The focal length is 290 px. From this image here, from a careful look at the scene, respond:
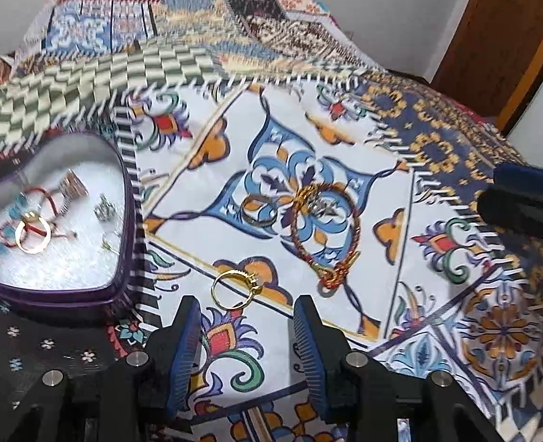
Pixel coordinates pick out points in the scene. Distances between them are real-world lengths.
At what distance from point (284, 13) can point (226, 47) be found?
431mm

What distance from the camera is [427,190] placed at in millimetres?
186

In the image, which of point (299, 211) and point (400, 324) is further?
point (299, 211)

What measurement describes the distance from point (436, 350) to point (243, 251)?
0.379 ft

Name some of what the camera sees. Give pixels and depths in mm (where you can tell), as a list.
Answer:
- red-and-gold braided bracelet [325, 230]
- gold band [32, 234]
- patchwork bedspread [461, 190]: 179 mm
- gold ring [235, 289]
- silver ring [257, 211]

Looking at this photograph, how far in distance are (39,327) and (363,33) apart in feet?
6.608

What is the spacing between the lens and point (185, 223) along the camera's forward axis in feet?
0.503

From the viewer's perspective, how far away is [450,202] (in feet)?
0.572

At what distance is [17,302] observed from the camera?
0.273ft

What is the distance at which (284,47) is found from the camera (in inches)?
18.82

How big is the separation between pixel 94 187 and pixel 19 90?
0.188m

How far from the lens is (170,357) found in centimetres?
7.7

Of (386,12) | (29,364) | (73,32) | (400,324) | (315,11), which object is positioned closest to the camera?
(29,364)

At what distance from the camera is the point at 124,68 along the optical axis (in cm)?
19.5

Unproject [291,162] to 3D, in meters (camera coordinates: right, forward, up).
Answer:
(0.014, 0.191, 0.038)

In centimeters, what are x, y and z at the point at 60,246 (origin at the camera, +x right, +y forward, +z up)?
(-9.5, 10.6, -1.1)

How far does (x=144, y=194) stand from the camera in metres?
0.159

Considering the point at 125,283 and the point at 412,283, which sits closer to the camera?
the point at 125,283
